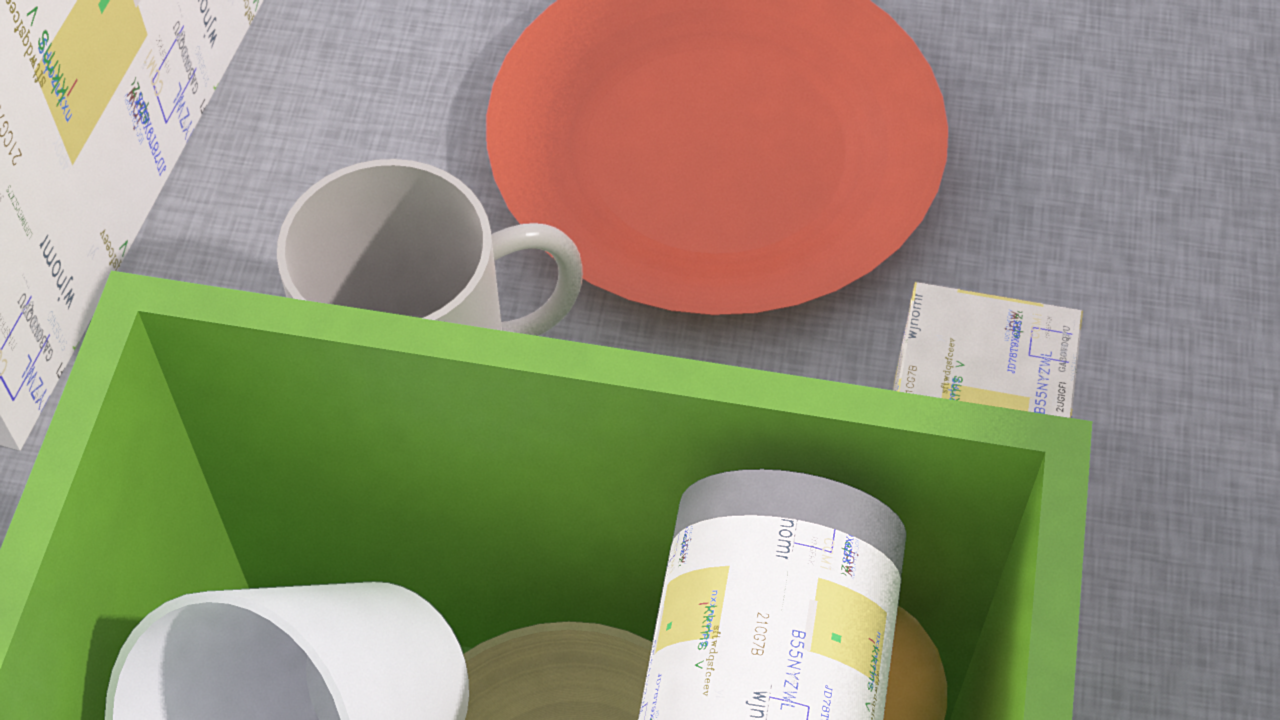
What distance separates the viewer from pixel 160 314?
1.931 feet

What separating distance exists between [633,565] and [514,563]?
4.5 centimetres

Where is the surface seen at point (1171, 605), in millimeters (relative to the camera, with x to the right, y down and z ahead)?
(213, 98, 777)

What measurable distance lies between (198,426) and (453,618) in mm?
145

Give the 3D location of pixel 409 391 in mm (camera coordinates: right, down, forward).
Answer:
(-71, 10, 601)

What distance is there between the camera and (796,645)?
1.773 ft

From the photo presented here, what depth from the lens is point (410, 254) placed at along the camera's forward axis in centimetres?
80.8

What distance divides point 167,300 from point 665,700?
19.5 centimetres

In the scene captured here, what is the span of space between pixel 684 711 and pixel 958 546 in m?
0.13

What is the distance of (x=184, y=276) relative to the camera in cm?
86.3

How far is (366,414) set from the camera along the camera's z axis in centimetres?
61.8

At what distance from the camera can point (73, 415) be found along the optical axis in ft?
1.87

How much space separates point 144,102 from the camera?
2.782 ft

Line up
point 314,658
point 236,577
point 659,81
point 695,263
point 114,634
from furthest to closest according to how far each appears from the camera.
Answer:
point 659,81
point 695,263
point 236,577
point 114,634
point 314,658

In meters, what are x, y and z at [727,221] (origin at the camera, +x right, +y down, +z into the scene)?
(0.039, -0.062, 0.873)

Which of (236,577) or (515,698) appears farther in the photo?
(236,577)

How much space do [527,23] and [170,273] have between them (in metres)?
0.21

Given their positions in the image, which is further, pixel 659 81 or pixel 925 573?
pixel 659 81

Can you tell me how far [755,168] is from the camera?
2.917 feet

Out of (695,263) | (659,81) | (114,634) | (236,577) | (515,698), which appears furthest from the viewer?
(659,81)

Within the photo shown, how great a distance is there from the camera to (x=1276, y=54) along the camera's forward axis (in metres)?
0.93

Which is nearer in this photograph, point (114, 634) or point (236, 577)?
point (114, 634)

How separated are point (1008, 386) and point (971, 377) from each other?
0.047ft
